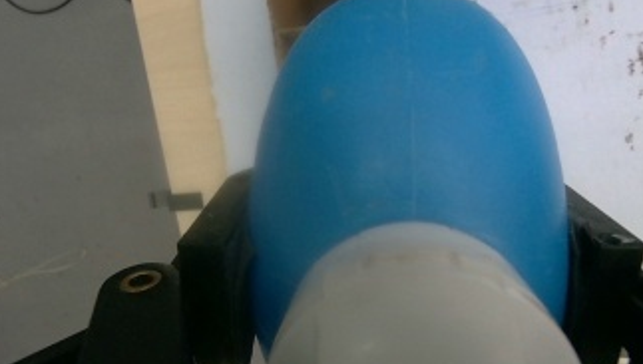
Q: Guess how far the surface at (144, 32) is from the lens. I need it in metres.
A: 0.497 metres.
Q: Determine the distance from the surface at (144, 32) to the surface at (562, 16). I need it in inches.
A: 17.4 inches.
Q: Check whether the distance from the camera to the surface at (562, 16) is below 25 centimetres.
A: No.
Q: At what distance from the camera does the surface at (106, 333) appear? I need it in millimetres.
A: 62 millimetres.
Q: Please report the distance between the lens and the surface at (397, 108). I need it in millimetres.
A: 75 millimetres.
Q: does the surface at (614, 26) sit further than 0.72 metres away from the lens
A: No.
